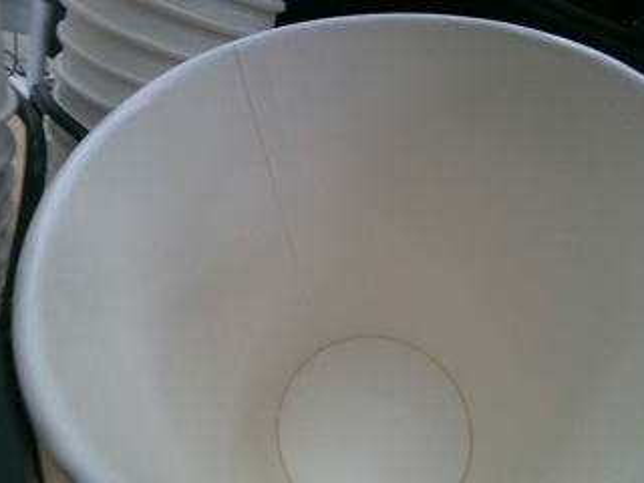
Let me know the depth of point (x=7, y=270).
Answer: It's roughly 17.0 centimeters from the lens.
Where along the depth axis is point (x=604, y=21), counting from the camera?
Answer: Roughly 84.0 centimeters from the viewpoint.
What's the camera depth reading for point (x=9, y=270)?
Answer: It's roughly 17.0 centimeters from the lens.
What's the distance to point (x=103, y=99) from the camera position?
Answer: 16.9 centimeters.
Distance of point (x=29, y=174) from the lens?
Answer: Estimated at 15.3 centimeters.
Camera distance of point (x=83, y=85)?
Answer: Roughly 17.0 centimeters from the viewpoint.
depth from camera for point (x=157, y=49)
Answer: 15.9 centimeters from the camera.
